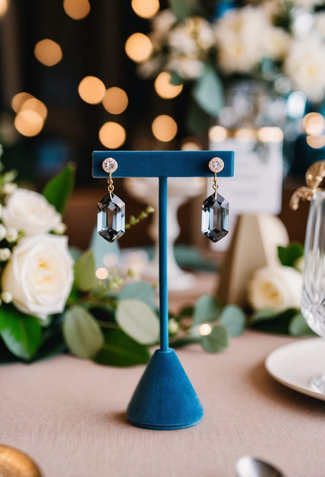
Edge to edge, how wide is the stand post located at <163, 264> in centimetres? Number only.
0.4
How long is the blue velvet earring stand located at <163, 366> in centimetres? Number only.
15.5
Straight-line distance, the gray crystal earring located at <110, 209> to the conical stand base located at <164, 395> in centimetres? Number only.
11.0
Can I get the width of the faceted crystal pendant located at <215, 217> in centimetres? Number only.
1.5
